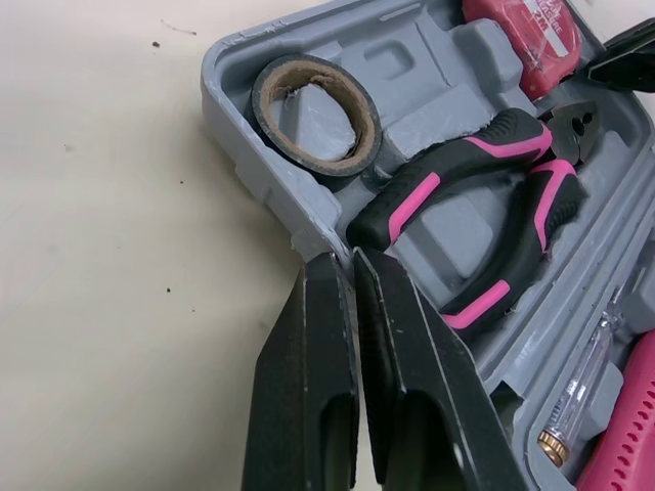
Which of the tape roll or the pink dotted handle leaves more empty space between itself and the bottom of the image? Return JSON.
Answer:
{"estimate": "the tape roll"}
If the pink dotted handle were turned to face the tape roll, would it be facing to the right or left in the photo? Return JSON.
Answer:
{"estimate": "left"}
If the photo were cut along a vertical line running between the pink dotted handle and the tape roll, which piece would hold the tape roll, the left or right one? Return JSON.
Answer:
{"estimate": "left"}
